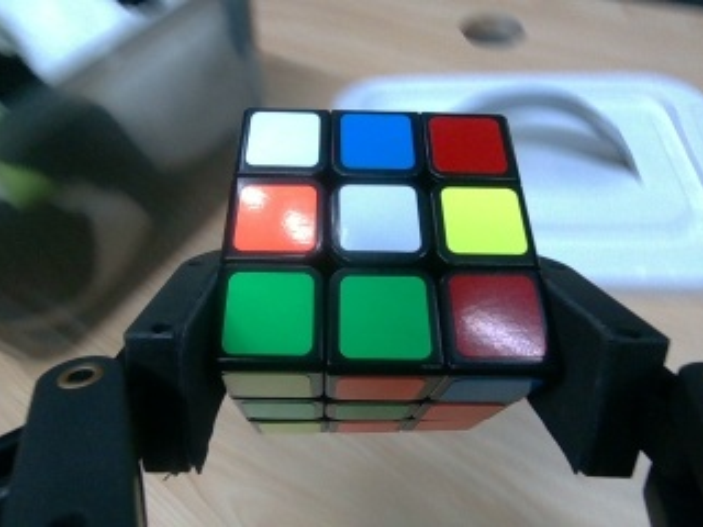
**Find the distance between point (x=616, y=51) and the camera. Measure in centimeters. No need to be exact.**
37 cm.

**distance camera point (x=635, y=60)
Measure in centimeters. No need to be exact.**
36 cm.

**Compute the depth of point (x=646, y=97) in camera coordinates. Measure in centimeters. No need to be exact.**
34 cm.

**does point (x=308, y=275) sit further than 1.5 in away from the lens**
Yes.

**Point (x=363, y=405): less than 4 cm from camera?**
No.

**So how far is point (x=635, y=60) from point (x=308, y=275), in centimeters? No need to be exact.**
39 cm.

